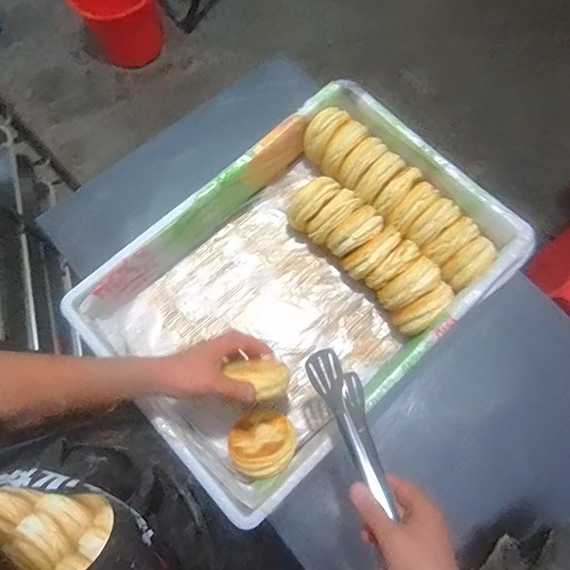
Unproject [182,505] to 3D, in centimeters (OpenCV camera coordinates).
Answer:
(-10.7, 23.1, 45.1)

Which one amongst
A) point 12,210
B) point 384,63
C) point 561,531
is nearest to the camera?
point 561,531

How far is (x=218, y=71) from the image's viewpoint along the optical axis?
184.8cm

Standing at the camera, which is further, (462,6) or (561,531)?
(462,6)

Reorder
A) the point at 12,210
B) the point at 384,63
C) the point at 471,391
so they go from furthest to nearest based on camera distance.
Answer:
1. the point at 384,63
2. the point at 12,210
3. the point at 471,391

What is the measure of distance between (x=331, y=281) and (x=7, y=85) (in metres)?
1.913

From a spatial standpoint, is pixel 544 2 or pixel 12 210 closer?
pixel 12 210

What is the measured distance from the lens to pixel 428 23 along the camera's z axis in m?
1.993

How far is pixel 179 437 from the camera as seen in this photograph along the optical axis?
57.0cm

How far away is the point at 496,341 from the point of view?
0.724 meters

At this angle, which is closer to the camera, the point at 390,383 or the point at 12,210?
the point at 390,383

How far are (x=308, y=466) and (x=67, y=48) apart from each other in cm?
216.5

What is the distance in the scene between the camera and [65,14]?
1.968 meters

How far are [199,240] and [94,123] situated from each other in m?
1.463

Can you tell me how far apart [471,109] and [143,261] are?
1.741m

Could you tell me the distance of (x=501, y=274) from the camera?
64.3cm

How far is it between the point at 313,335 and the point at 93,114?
5.576 ft

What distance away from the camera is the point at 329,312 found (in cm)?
73.3

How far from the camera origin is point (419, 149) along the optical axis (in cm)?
70.1

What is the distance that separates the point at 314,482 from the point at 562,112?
1889 millimetres

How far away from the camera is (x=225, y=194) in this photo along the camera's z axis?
0.713 m

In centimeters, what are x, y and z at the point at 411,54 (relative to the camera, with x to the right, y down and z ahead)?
(56.8, -103.6, 193.4)

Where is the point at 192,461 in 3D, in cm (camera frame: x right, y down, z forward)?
(-11.8, 22.4, 54.7)
